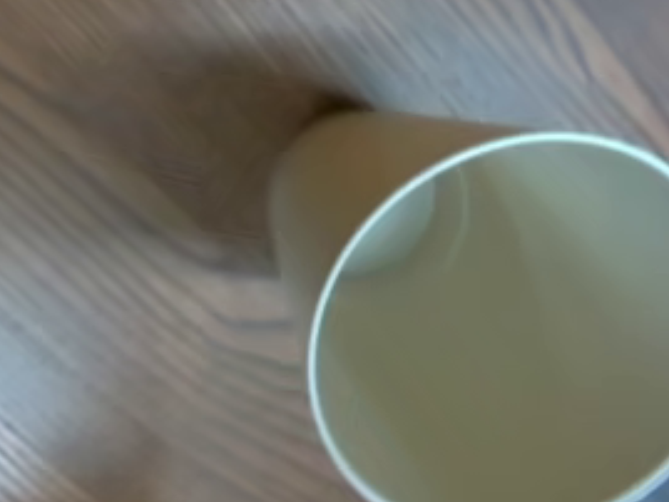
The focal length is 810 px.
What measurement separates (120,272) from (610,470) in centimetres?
19.8

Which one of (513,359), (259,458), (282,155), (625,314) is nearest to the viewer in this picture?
(625,314)

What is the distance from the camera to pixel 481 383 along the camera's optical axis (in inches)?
9.88

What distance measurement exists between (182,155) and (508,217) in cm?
12.3

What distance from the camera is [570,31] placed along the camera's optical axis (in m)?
0.331

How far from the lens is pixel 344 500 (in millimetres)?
366

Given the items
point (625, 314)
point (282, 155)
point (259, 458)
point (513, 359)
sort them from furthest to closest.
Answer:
point (259, 458), point (282, 155), point (513, 359), point (625, 314)

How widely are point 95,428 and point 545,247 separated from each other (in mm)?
198

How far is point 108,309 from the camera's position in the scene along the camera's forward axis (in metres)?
0.324

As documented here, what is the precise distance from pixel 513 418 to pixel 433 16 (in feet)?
0.533

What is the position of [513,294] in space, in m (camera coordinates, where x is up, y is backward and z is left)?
(-0.014, -0.274, -0.056)

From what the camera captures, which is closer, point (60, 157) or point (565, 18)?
point (60, 157)

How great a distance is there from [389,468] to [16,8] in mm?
216

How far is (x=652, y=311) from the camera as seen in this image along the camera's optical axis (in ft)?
0.690

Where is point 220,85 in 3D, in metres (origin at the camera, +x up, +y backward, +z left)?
(0.064, -0.311, 0.045)

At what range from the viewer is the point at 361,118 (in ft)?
0.997

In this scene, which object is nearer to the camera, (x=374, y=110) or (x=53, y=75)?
(x=53, y=75)

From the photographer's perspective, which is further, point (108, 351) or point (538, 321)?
point (108, 351)

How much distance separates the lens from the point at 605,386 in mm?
219

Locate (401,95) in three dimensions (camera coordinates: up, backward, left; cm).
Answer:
(6.0, -32.5, -2.5)

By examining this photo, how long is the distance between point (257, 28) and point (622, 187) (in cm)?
16.0

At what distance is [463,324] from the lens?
0.925 feet

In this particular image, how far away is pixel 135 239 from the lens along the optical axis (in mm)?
319
